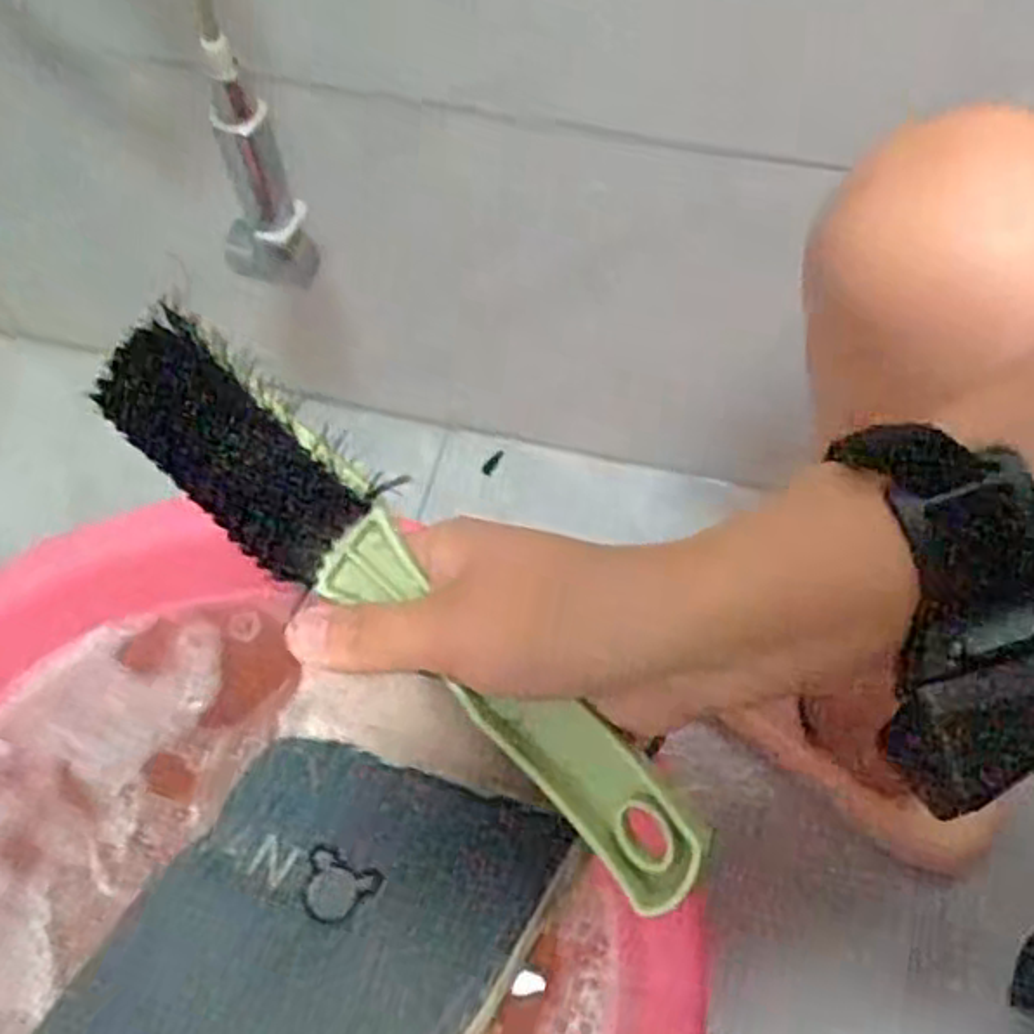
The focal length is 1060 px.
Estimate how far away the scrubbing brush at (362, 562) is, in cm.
30.7
